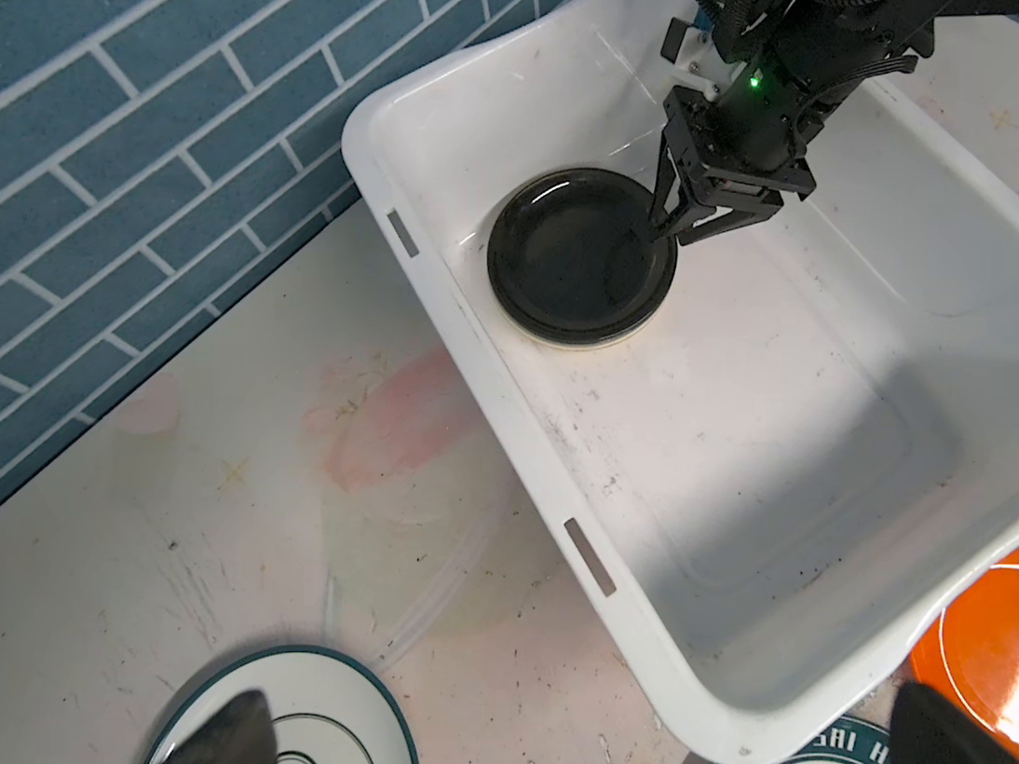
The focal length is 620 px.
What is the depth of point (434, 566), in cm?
44.0
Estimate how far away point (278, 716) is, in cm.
40.4
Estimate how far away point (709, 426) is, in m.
0.465
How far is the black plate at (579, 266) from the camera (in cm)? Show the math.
True size ≈ 14.3 cm
Edge pixels: (539, 177), (620, 335)
Size in pixels = √((620 - 539)² + (335 - 177)²) = 178 px
Distance = focal length · true size / size in pixels = 620 · 14.3 / 178 = 49.8 cm
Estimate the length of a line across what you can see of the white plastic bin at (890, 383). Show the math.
True size ≈ 31.5 cm
Edge pixels: (520, 475), (941, 129)
Size in pixels = √((941 - 520)² + (475 - 129)²) = 545 px
